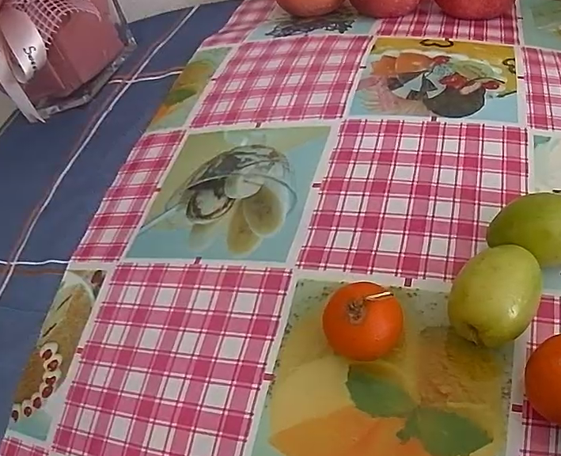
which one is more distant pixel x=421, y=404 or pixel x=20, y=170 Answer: pixel x=20, y=170
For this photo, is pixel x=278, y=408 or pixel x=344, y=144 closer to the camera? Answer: pixel x=278, y=408
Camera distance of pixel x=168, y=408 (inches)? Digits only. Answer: 8.9
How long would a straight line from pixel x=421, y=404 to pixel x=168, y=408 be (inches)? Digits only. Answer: 4.9
